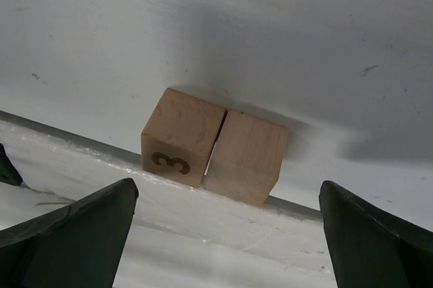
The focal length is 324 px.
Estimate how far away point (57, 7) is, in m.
0.128
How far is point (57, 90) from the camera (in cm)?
17.2
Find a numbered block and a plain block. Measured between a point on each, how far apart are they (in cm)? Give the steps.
Numbered block: at (181, 141), depth: about 13.6 cm
Plain block: at (248, 158), depth: about 14.0 cm
Gap in the image plane: about 2.9 cm
Depth gap = 14.0 - 13.6 = 0.4 cm
Distance = sqrt(gap in the image plane^2 + depth gap^2) = sqrt(2.9^2 + 0.4^2) = 2.9 cm
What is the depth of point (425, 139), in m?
0.137
